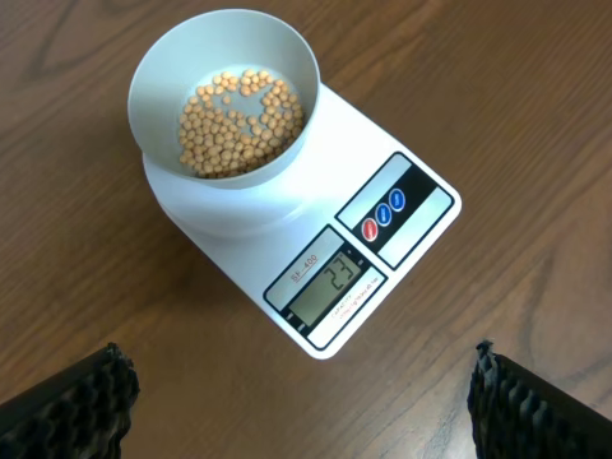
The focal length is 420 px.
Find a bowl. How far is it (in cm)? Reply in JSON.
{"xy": [230, 40], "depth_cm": 27.8}
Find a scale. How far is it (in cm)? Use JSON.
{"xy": [318, 236], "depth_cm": 28.7}
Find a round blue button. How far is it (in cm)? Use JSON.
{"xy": [383, 211], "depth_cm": 29.0}
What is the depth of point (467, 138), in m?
0.32
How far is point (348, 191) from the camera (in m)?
0.29
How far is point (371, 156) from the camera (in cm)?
29.8
